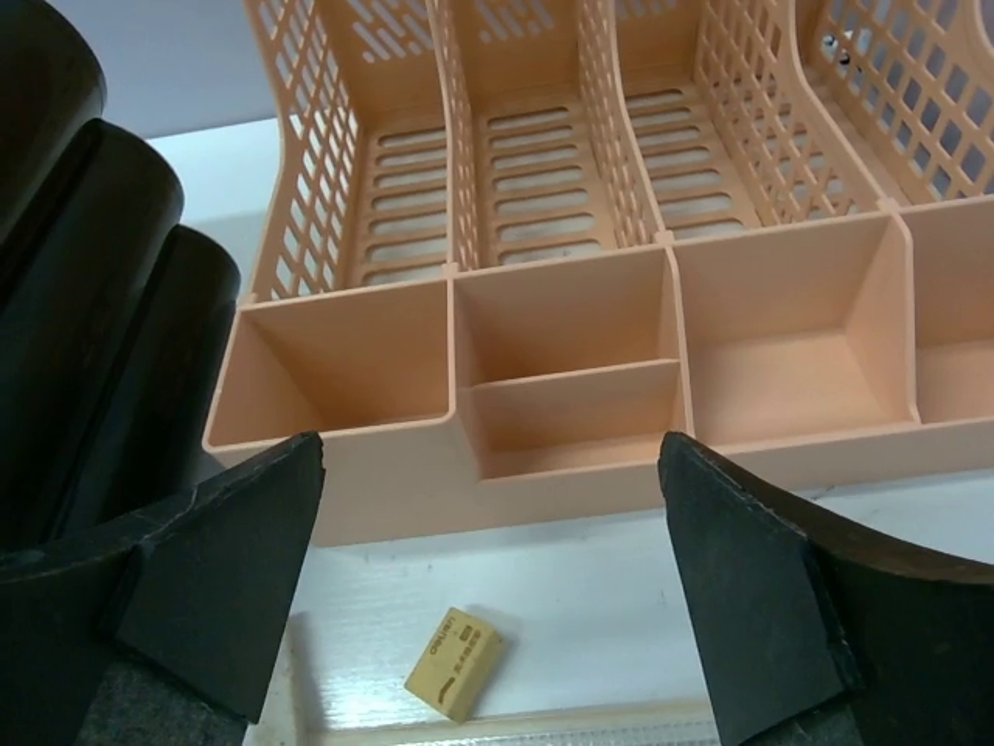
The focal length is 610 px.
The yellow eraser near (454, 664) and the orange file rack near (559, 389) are 10 centimetres apart.
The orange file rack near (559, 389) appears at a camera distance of 23 centimetres.
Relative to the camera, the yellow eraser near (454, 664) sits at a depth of 21 centimetres.
